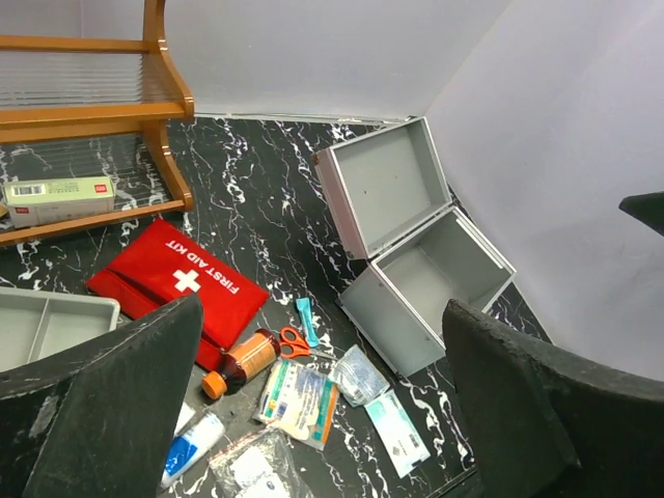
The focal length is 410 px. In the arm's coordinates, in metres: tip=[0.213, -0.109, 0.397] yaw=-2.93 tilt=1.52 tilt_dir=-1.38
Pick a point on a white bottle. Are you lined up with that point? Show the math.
White bottle: at (197, 441)
Going straight down, the gripper lands at: (164, 463)
Offset right in the image ~ 0.026 m
Offset up in the image ~ 0.019 m
Image right, in the arm's axes = (cos(yaw), sin(yaw)) = (cos(-2.93), sin(-2.93)) = (-0.978, -0.210)
Image up, in the arm's axes = (-sin(yaw), cos(yaw)) = (0.210, -0.978)
Move = offset right * image right + offset up * image up = 0.026 * (-0.978, -0.210) + 0.019 * (0.210, -0.978) = (-0.021, -0.024) m
Target = tip + move = (0.213, -0.109) + (-0.021, -0.024) = (0.192, -0.133) m
Length of the move = sqrt((-0.021)**2 + (-0.024)**2) = 0.032 m
Lined up (within 0.02 m)? 0.032 >= 0.02, so no
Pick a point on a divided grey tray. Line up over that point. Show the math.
Divided grey tray: at (43, 324)
Going straight down, the gripper lands at: (164, 463)
Offset right in the image ~ -0.157 m
Offset up in the image ~ 0.119 m
Image right, in the arm's axes = (cos(yaw), sin(yaw)) = (cos(-2.93), sin(-2.93)) = (-0.978, -0.210)
Image up, in the arm's axes = (-sin(yaw), cos(yaw)) = (0.210, -0.978)
Move = offset right * image right + offset up * image up = -0.157 * (-0.978, -0.210) + 0.119 * (0.210, -0.978) = (0.179, -0.083) m
Target = tip + move = (0.213, -0.109) + (0.179, -0.083) = (0.392, -0.192) m
Length of the move = sqrt(0.179**2 + (-0.083)**2) = 0.197 m
Lined up before the move (within 0.02 m)? 0.197 >= 0.02, so no
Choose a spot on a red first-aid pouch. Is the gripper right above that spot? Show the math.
Red first-aid pouch: at (162, 267)
Going straight down, the gripper lands at: (164, 463)
Offset right in the image ~ -0.057 m
Offset up in the image ~ 0.217 m
Image right, in the arm's axes = (cos(yaw), sin(yaw)) = (cos(-2.93), sin(-2.93)) = (-0.978, -0.210)
Image up, in the arm's axes = (-sin(yaw), cos(yaw)) = (0.210, -0.978)
Move = offset right * image right + offset up * image up = -0.057 * (-0.978, -0.210) + 0.217 * (0.210, -0.978) = (0.101, -0.200) m
Target = tip + move = (0.213, -0.109) + (0.101, -0.200) = (0.314, -0.309) m
Length of the move = sqrt(0.101**2 + (-0.200)**2) = 0.224 m
Lined up (within 0.02 m)? 0.224 >= 0.02, so no
